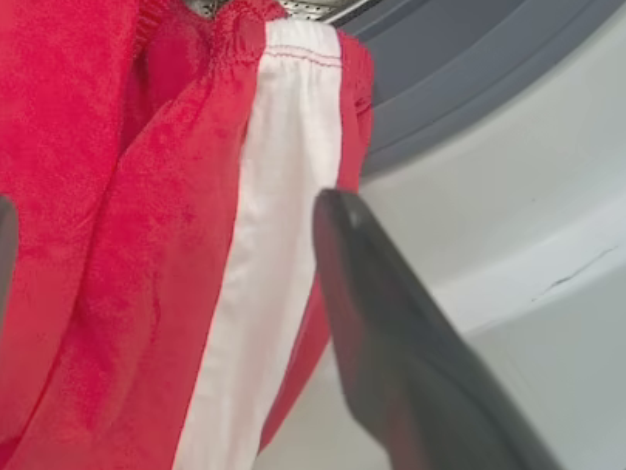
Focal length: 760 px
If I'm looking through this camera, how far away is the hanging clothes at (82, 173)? 21.1 centimeters
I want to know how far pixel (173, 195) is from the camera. 21.9 centimeters
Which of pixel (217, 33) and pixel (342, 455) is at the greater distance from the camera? Pixel (342, 455)
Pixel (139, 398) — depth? 25.3 centimeters
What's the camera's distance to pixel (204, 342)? 24.5 centimeters
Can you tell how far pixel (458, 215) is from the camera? 28.6 centimeters
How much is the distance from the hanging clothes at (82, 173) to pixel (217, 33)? 5.8 centimeters
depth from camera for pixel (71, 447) 25.0 centimeters
